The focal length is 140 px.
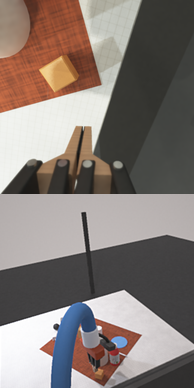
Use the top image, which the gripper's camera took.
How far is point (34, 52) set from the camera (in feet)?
0.589

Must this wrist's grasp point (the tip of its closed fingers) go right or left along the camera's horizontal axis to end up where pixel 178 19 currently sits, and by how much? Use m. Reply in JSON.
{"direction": "right", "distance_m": 0.194}

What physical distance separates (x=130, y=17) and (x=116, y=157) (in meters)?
0.435

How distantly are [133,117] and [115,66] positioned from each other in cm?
26.9

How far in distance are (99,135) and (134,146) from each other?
510 mm

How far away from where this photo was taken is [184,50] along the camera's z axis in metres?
0.262

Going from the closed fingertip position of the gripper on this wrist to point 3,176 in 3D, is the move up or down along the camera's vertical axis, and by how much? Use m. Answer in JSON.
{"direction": "down", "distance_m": 0.112}

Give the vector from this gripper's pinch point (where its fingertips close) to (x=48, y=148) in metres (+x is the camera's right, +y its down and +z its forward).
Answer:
(-0.070, 0.056, 0.120)

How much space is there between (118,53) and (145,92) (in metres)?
0.230

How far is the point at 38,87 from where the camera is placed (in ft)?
0.640

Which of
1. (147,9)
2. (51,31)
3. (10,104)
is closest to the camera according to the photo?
(51,31)

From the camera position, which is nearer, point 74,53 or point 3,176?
point 74,53

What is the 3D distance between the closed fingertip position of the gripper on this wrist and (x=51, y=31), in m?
0.137

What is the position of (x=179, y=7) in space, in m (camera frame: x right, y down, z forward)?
(0.190, -0.204, 0.314)

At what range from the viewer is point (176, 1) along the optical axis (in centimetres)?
33.8

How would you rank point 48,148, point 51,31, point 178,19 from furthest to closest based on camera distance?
point 178,19 > point 48,148 > point 51,31

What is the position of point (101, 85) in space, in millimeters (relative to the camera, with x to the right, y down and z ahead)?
(6, -16, 198)

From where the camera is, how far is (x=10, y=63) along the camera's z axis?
0.183m

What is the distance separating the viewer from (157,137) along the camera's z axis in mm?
279

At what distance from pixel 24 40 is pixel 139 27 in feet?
1.779

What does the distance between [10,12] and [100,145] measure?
739 mm

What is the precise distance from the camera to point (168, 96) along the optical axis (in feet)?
0.912

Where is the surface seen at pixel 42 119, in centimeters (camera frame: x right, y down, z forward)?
(-8.4, 3.4, 21.2)

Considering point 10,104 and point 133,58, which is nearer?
point 10,104

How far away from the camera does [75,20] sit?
0.169 m

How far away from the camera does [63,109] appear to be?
208 mm
